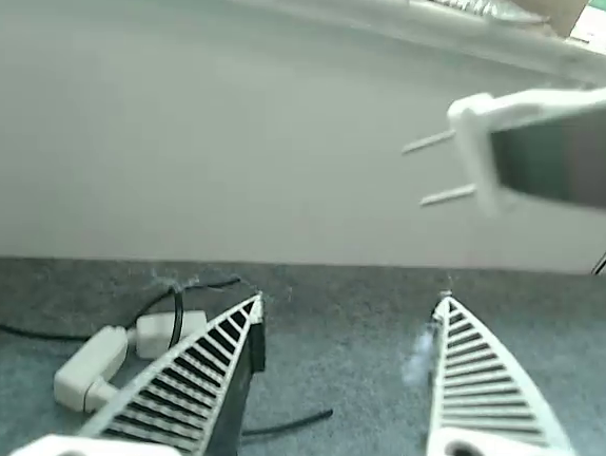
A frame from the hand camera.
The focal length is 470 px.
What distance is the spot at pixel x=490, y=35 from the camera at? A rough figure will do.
16 inches.

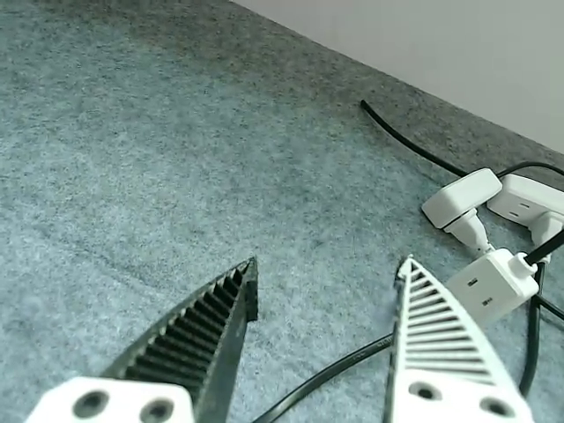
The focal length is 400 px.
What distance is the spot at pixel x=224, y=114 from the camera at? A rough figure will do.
12 inches.

